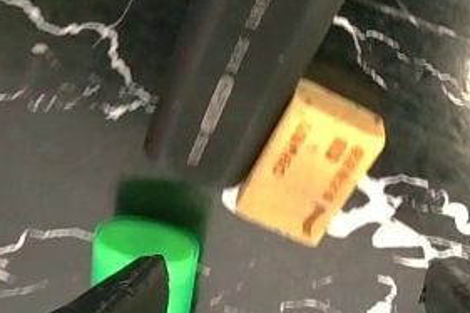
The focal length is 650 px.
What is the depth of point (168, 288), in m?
0.150
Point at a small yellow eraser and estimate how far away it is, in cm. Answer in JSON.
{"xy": [328, 139], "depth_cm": 13.9}
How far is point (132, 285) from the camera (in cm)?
12.2
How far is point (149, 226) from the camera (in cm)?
16.6
